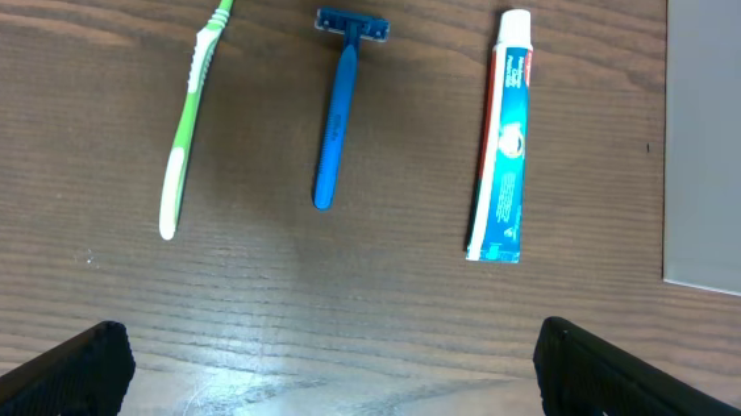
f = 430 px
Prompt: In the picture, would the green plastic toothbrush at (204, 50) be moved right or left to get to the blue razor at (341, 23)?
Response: right

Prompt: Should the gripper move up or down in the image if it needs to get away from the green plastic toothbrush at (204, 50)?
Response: down

